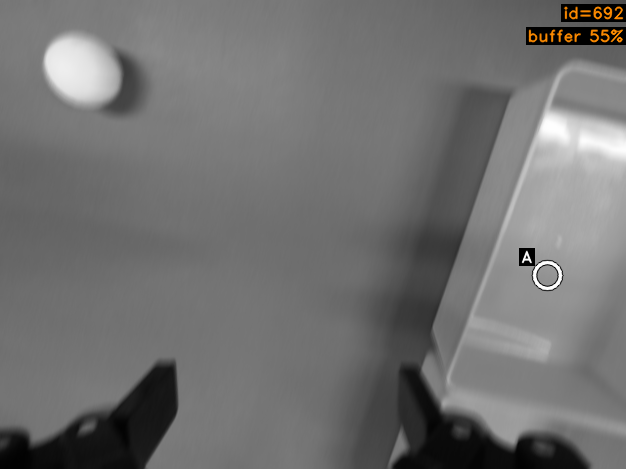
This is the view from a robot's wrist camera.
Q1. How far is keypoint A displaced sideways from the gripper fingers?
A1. 296mm to the right

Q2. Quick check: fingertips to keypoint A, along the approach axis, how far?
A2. 290mm

